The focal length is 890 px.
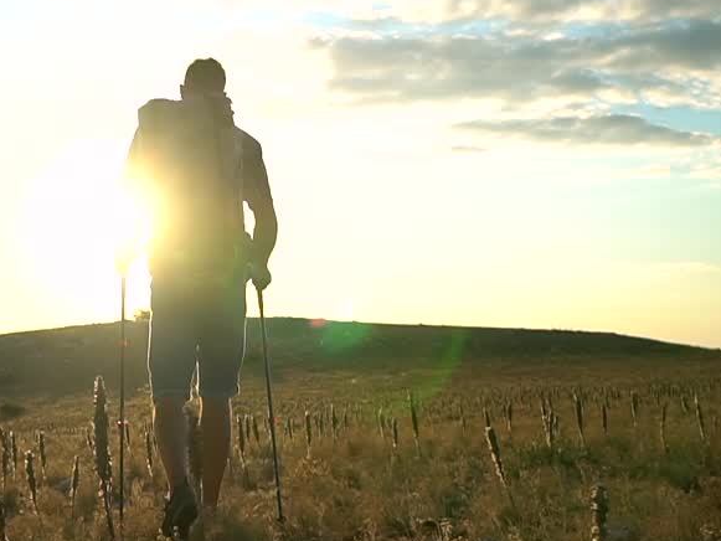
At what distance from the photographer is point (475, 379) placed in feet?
149

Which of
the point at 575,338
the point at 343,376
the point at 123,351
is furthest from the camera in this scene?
the point at 575,338

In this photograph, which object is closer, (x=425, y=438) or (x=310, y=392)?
(x=425, y=438)

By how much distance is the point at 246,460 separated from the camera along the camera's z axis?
11.0 m

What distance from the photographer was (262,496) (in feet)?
24.2

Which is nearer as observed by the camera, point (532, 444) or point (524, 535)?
point (524, 535)

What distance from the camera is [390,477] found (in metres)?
8.32

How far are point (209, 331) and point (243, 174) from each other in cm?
109

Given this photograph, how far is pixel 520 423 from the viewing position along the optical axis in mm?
16395

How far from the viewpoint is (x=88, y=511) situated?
754 cm

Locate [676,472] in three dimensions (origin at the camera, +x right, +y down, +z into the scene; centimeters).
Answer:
(274, 178, 837)

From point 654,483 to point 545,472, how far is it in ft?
4.04

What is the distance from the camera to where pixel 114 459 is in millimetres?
12275

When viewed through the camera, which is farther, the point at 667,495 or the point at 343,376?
the point at 343,376

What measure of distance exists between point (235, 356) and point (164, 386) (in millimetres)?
468

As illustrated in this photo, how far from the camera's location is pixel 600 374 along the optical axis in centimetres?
4632

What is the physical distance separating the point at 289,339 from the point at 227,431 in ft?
211

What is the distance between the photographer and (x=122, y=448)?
4899 mm

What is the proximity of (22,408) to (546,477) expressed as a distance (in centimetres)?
3593

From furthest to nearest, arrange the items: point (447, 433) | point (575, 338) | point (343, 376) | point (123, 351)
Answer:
point (575, 338), point (343, 376), point (447, 433), point (123, 351)

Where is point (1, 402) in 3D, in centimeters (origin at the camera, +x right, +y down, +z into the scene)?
(-1878, 695, 4469)

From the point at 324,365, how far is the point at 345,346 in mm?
9210

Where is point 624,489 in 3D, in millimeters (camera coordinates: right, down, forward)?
(1868, 1581, 6785)
